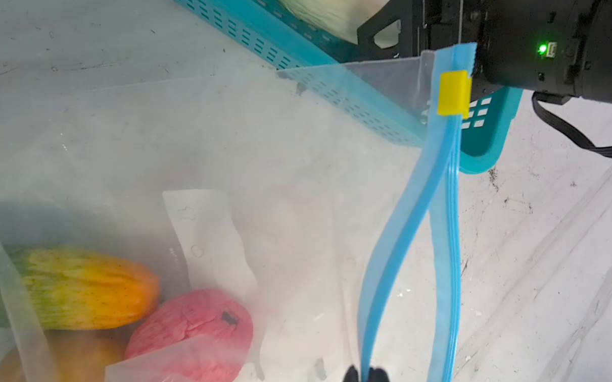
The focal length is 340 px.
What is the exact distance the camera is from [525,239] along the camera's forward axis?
0.386 m

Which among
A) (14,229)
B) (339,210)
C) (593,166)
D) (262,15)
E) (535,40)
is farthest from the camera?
(593,166)

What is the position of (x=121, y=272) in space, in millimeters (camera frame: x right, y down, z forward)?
(-111, 48, 237)

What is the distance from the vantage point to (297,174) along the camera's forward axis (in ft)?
1.010

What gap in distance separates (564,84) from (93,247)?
1.015 feet

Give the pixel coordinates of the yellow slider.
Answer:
(453,95)

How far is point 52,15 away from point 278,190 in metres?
0.186

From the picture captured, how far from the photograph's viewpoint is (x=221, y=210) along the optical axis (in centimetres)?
28.8

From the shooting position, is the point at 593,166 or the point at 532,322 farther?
the point at 593,166

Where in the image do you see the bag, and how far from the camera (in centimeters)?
[290,161], 30.7 centimeters

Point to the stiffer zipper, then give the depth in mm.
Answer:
(374, 287), 95 mm

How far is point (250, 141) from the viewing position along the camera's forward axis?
11.73 inches

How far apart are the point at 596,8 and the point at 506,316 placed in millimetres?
332

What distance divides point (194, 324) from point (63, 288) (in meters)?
0.073

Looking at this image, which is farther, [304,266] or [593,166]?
[593,166]

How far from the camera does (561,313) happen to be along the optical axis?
0.396m

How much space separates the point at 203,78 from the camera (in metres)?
0.292

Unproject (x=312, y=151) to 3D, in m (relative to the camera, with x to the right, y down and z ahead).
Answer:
(0.008, -0.033, 0.313)

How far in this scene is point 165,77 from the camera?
28.4cm

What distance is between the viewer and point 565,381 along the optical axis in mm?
390
